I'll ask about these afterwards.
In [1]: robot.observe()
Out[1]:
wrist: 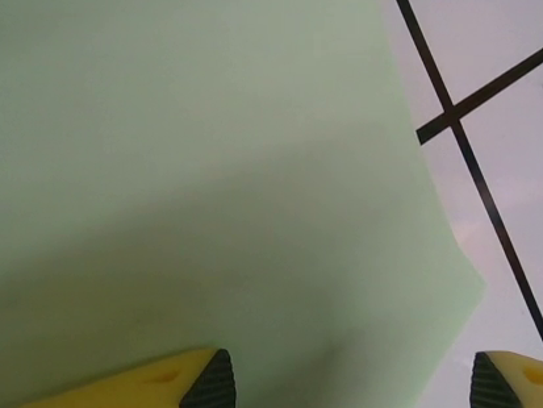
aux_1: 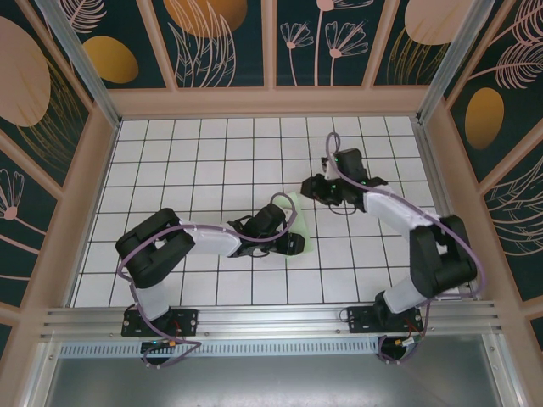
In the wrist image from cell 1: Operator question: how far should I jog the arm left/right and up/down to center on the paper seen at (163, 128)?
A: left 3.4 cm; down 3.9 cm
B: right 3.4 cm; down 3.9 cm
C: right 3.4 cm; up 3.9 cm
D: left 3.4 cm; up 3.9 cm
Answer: D
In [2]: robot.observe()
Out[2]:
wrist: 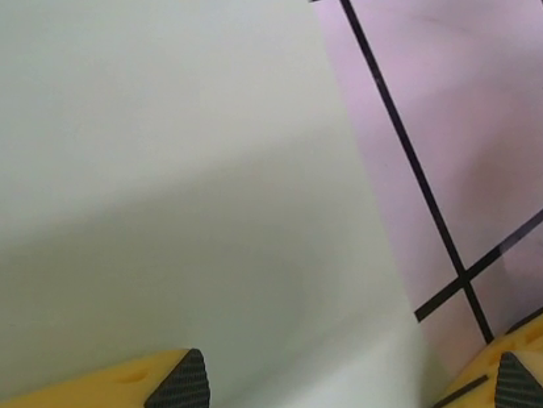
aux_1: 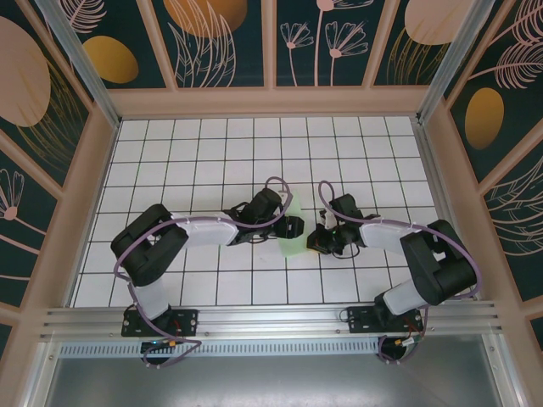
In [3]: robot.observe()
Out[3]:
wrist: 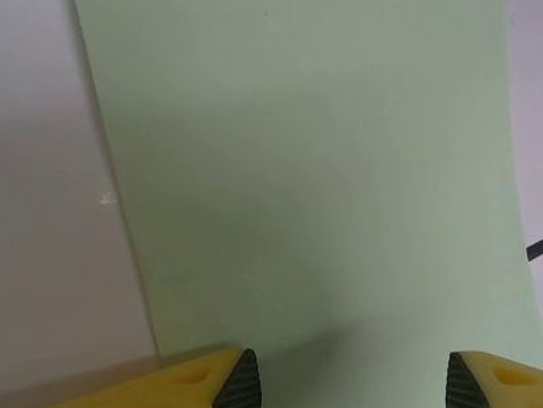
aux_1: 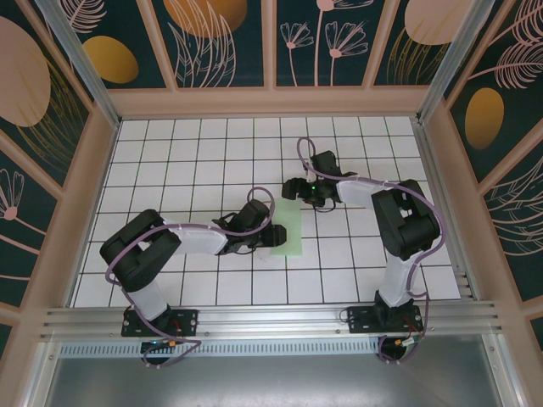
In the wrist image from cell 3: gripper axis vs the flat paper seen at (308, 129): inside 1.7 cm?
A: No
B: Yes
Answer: A
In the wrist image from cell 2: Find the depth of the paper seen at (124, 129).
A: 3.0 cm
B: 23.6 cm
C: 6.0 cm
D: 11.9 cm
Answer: D
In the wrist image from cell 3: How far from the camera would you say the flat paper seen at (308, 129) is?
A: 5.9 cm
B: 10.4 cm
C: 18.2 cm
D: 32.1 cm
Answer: B
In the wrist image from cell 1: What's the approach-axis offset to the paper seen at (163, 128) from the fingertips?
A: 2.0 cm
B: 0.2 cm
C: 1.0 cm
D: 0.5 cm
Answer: A
